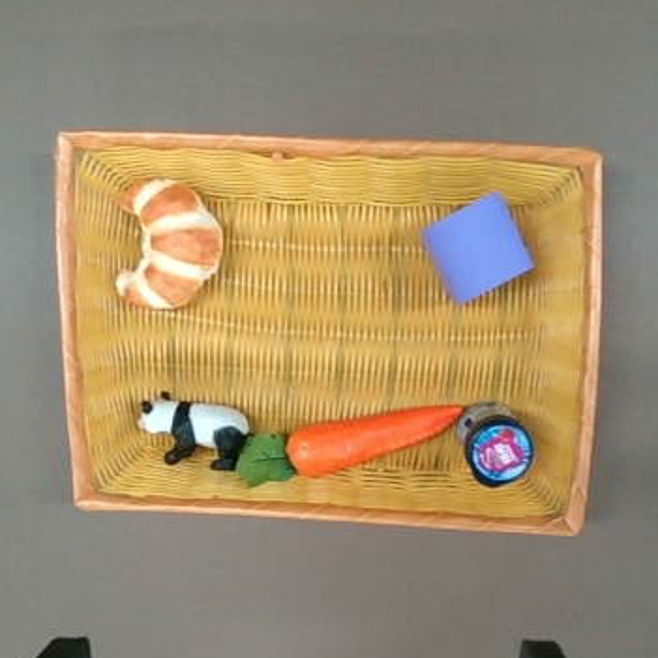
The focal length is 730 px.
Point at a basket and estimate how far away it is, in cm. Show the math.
Position in the image: (327, 317)
Edge pixels: (63, 321), (597, 341)
Span in pixels = √((597 − 63)² + (341 − 321)²) = 534 px
Physical span ≈ 39.7 cm
Depth = focal length × physical span / span in pixels = 730 × 39.7 / 534 = 54.3 cm
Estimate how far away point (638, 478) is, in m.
0.60
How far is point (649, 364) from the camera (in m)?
0.59
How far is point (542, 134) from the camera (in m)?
0.57
